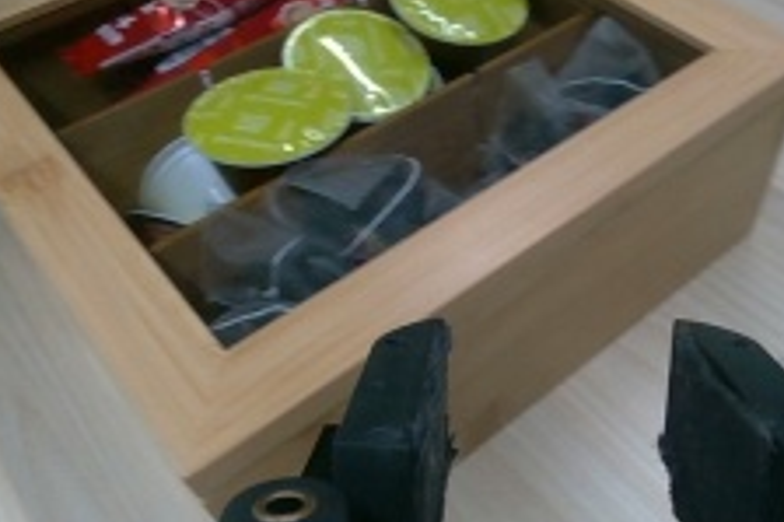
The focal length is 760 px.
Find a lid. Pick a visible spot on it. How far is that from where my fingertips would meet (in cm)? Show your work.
Where the fingertips would meet: at (552, 373), depth ~ 11.2 cm
Lid: at (267, 117), depth ~ 24.2 cm
Ahead = object depth - fingertip depth = 24.2 - 11.2 = 13.0 cm
Right of the fingertips ~ -8.0 cm
Down from the fingertips ~ -7.4 cm
Distance = sqrt(ahead**2 + right**2 + down**2) = sqrt(13.0**2 + (-8.0)**2 + (-7.4)**2) = 17.0 cm
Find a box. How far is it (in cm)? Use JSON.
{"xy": [568, 246], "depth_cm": 21.7}
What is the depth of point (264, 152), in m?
0.23
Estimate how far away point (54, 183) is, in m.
0.22
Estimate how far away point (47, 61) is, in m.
0.27
